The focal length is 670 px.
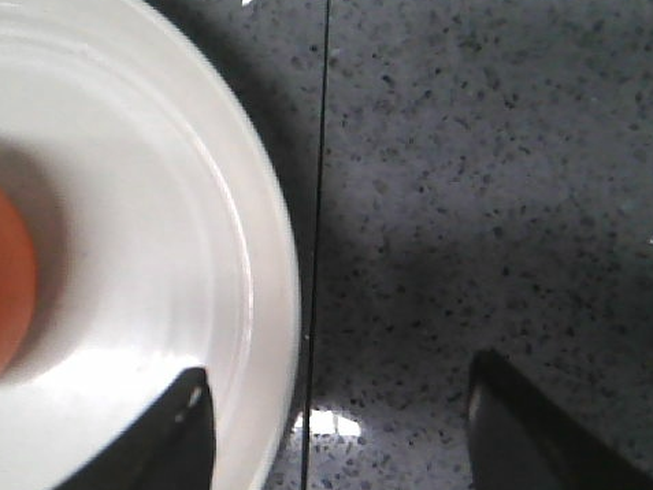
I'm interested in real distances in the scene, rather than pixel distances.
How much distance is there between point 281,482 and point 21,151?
125 millimetres

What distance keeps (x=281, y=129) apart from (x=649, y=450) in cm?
13.8

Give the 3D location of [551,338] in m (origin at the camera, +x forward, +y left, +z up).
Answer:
(0.192, -0.064, -0.026)

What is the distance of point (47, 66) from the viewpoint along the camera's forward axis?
20.0cm

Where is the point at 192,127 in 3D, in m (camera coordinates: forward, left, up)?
(0.190, 0.038, 0.033)

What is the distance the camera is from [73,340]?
0.20 metres

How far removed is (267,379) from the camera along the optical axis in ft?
0.58

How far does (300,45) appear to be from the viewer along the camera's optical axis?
0.20 meters

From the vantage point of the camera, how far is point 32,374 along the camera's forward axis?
0.20 m

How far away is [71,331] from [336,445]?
85mm

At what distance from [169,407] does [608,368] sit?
138 millimetres

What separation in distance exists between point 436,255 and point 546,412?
10.5cm

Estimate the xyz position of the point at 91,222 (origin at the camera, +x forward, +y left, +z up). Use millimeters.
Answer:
(202, 70, 7)

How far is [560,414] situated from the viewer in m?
0.09

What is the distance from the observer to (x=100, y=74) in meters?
0.20

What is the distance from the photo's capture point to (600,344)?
190 millimetres

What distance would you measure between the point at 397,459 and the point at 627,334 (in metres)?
0.07

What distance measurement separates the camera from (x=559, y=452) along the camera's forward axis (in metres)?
0.08
